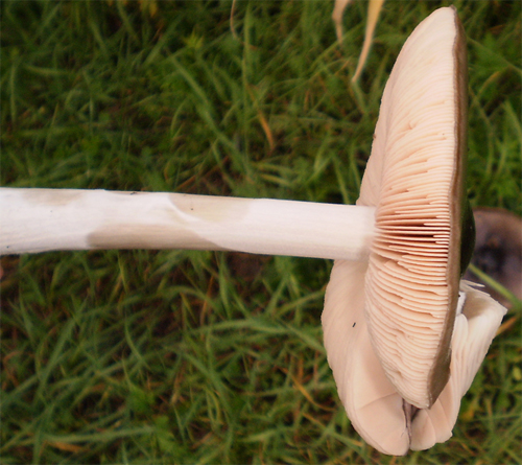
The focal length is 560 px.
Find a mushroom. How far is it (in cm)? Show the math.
Pixel: (413, 258)
Endpoints: (395, 452), (432, 14)
Size in pixels = √((432 − 395)² + (452 − 14)²) = 440 px
True size ≈ 10.5 cm
Distance = focal length × true size ÷ size in pixels = 560 × 10.5 ÷ 440 = 13.4 cm
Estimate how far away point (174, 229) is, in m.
0.151
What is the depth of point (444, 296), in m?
0.118
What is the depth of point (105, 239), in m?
0.152
